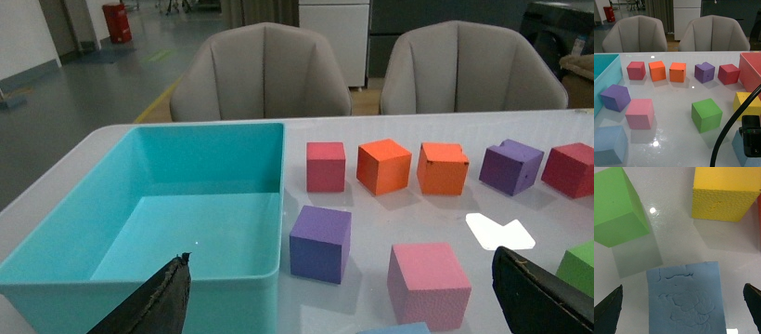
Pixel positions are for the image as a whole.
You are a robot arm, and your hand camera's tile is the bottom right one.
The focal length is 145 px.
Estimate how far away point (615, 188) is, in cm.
14.7
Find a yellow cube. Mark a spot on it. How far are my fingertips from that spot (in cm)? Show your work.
Where the fingertips would meet: at (676, 288), depth: about 10.0 cm
Yellow cube: at (727, 192), depth: about 13.5 cm
Ahead = object depth - fingertip depth = 13.5 - 10.0 = 3.5 cm
Right of the fingertips: about 5.0 cm
Down from the fingertips: about -8.2 cm
Total distance = sqrt(ahead^2 + right^2 + down^2) = sqrt(3.5^2 + 5.0^2 + (-8.2)^2) = 10.2 cm
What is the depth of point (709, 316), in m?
0.106
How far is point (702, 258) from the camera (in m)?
0.189
